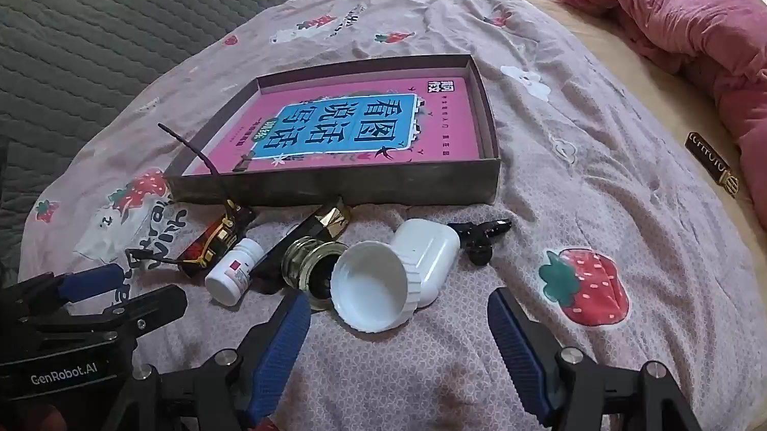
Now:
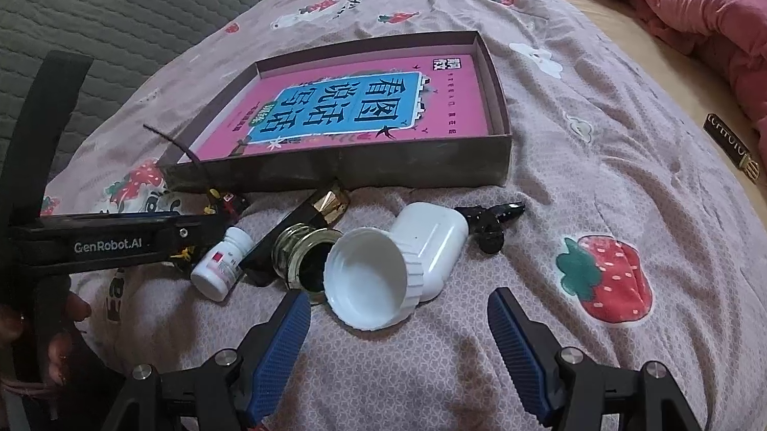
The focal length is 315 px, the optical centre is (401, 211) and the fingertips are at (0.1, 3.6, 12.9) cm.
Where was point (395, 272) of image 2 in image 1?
[396, 281]
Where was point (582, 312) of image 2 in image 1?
[563, 316]
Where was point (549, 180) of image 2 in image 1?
[534, 199]
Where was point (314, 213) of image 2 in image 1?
[320, 227]
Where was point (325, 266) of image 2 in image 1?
[332, 276]
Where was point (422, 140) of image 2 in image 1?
[418, 162]
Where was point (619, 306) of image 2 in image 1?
[596, 311]
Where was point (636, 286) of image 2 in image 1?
[613, 294]
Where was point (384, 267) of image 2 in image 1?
[386, 276]
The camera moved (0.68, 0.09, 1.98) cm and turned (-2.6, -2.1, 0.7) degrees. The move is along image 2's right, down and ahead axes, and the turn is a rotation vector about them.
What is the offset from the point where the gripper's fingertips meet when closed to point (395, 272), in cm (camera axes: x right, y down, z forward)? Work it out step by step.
Match in image 1: (396, 281)
Lens distortion: small
Without the rotation = (396, 281) rotated by (2.6, 2.1, -0.7) degrees = (408, 266)
Shift in x = 408 - 395 = 13 px
Pixels from centre = 408 - 401 = 7 px
Depth = (focal length · move right - pixels from centre · move ahead) / shift = (315 · 0.68 - 7 · 1.98) / 13 = (214.2 - 13.86) / 13 = 200.34 / 13 = 15.4 cm
Right of the camera = (x - centre x) · depth / focal length = (395 - 401) · 15.4 / 315 = -0.3 cm
Down from the camera = (y - centre y) · depth / focal length = (272 - 211) · 15.4 / 315 = 3.0 cm
From the fingertips = (right, down, depth) - fingertips = (-0.3, 3.0, 15.4) - (0.1, 3.6, 12.9) = (-0.4, -0.6, 2.5) cm
If I closed now, would that point be between the fingertips? no
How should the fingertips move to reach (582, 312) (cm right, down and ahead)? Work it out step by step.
Match in image 1: (563, 316)
Lens distortion: too large to triangulate
Depth by eye ≈ 13.6 cm
Right of the camera ≈ 9.3 cm
Down from the camera ≈ 5.2 cm
From the fingertips = (right, down, depth) - fingertips = (9.3, 5.2, 13.6) - (0.1, 3.6, 12.9) = (9.2, 1.6, 0.7) cm
If I closed now, would that point be between the fingertips? no
